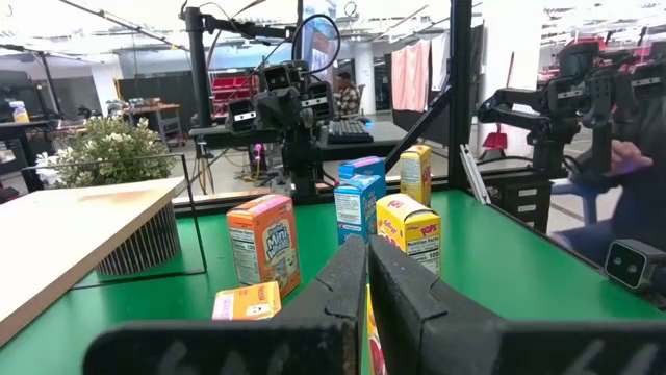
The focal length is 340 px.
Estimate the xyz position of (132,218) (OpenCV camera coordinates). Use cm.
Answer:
(-19.1, 2.6, 31.4)

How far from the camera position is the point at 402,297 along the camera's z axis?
0.222ft

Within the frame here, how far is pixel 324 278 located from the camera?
0.244 ft

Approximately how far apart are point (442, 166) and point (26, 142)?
4.455m

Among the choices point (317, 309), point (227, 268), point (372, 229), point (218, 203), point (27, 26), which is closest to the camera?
point (317, 309)

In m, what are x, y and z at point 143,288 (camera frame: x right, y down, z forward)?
(-0.271, 0.137, 0.470)

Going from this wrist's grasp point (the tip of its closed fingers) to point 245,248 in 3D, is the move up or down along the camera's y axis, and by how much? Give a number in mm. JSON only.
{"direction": "down", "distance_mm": 46}

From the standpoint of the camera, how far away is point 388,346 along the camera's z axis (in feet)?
0.261

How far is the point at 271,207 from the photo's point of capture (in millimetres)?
389

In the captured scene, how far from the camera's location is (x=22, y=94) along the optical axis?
140.31 inches

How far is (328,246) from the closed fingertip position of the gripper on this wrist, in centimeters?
45.2

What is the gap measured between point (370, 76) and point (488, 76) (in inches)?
61.30

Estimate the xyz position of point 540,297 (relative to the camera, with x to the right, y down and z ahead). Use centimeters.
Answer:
(23.7, 12.4, 38.7)

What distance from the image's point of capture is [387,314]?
7.9cm

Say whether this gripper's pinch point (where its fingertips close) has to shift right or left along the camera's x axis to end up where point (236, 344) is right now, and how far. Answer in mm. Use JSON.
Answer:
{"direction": "left", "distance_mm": 21}

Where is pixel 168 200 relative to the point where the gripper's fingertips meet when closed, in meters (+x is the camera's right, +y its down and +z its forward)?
(-0.206, -0.008, 0.282)

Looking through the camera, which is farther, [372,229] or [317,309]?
[372,229]

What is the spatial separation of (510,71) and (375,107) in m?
1.767

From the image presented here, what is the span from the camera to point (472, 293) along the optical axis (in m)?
0.403

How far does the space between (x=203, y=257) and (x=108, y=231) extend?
24.5 cm

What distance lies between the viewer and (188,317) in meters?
0.402

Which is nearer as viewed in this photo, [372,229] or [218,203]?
[372,229]

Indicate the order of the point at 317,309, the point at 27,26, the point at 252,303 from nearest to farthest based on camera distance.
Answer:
the point at 317,309, the point at 252,303, the point at 27,26

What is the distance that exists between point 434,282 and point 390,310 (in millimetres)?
12

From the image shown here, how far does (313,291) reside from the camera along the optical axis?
0.068m

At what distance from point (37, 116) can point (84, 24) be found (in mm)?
1274

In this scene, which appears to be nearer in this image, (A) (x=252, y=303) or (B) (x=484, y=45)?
(A) (x=252, y=303)
